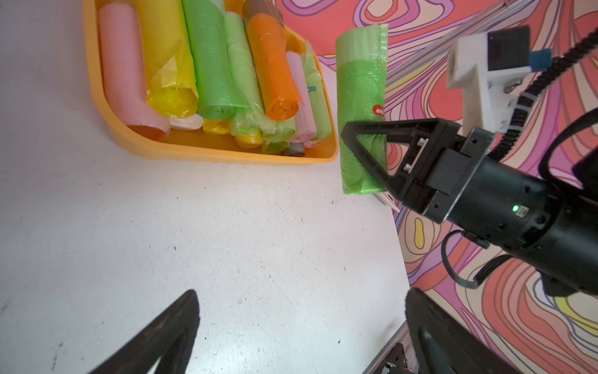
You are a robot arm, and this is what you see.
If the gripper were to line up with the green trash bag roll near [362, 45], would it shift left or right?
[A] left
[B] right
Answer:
[B]
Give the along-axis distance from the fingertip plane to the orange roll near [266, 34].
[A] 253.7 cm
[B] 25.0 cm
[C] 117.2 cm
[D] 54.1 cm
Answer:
[B]
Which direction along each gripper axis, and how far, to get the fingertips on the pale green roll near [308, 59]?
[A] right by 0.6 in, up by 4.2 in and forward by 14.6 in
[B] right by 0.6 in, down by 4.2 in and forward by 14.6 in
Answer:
[A]
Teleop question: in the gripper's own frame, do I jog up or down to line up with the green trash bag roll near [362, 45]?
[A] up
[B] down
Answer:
[A]
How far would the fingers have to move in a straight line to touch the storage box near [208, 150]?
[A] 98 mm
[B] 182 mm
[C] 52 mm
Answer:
[B]
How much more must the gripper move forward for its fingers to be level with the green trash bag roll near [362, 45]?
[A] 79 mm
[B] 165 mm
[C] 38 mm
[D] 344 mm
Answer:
[B]
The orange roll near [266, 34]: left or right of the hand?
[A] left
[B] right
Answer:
[A]
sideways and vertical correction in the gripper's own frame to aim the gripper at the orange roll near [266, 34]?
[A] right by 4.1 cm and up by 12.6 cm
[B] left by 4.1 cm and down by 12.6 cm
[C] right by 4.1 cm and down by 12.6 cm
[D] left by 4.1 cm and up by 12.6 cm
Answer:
[D]
